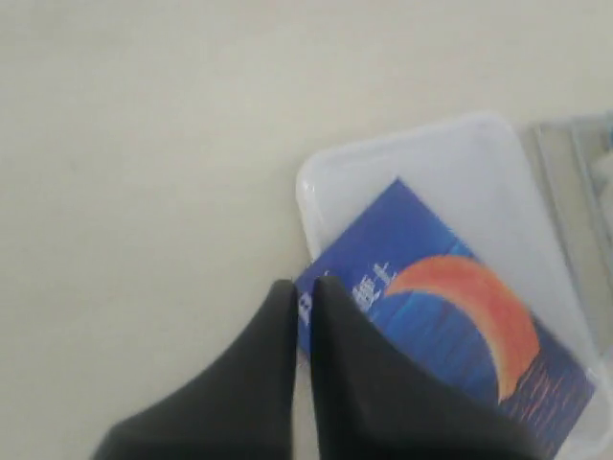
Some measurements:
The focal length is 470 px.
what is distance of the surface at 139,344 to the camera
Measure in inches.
13.5 inches

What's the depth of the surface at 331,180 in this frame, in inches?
15.2 inches

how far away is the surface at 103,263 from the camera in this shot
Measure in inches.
14.0 inches

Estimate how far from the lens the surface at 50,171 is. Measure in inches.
14.5 inches

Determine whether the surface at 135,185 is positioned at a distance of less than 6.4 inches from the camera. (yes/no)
no

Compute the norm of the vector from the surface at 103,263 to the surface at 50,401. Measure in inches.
3.9 inches

